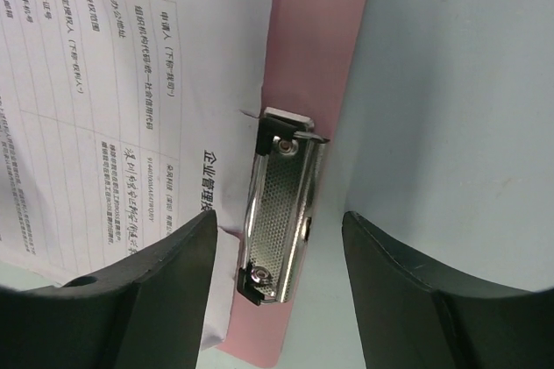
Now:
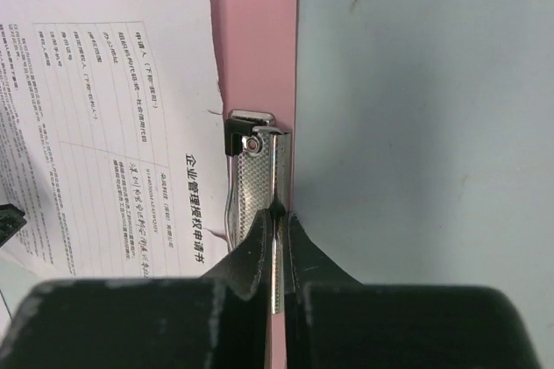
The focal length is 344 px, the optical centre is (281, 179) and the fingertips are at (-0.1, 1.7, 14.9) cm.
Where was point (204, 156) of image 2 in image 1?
[228, 156]
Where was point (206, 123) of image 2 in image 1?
[237, 123]
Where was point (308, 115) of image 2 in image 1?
[351, 122]
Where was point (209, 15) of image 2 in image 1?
[268, 17]
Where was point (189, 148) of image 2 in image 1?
[210, 145]
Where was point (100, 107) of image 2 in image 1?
[89, 81]
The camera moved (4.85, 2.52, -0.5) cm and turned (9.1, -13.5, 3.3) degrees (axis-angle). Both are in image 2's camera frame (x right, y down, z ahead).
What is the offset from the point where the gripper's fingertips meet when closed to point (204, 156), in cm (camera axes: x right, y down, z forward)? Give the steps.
Same point in image 1: (228, 156)
Lens distortion: small
With the camera's turn undone = (228, 156) rotated by (-9.1, 13.5, -3.3) degrees = (310, 212)
Parallax in x = 310 - 204 = 106 px
Pixels from centre = 310 - 281 = 29 px
Depth = (focal length · move right - pixels from centre · move ahead) / parallax = (344 · 4.85 - 29 · (-0.5)) / 106 = (1668.4 - (-14.5)) / 106 = 1682.9 / 106 = 15.9 cm
Right of the camera = (x - centre x) · depth / focal length = (204 - 281) · 15.9 / 344 = -3.6 cm
Down from the camera = (y - centre y) · depth / focal length = (156 - 179) · 15.9 / 344 = -1.1 cm
From the fingertips = (right, down, depth) - fingertips = (-3.6, -1.1, 15.9) - (-0.1, 1.7, 14.9) = (-3.5, -2.8, 1.0) cm
Between the fingers? no
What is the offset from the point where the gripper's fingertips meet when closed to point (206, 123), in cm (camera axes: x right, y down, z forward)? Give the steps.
Same point in image 1: (237, 123)
Lens distortion: small
With the camera's turn undone = (237, 123) rotated by (-9.1, 13.5, -3.3) degrees = (317, 179)
Parallax in x = 317 - 206 = 111 px
Pixels from centre = 317 - 281 = 36 px
Depth = (focal length · move right - pixels from centre · move ahead) / parallax = (344 · 4.85 - 36 · (-0.5)) / 111 = (1668.4 - (-18)) / 111 = 1686.4 / 111 = 15.2 cm
Right of the camera = (x - centre x) · depth / focal length = (206 - 281) · 15.2 / 344 = -3.3 cm
Down from the camera = (y - centre y) · depth / focal length = (123 - 179) · 15.2 / 344 = -2.5 cm
From the fingertips = (right, down, depth) - fingertips = (-3.3, -2.5, 15.2) - (-0.1, 1.7, 14.9) = (-3.2, -4.2, 0.3) cm
Between the fingers? no
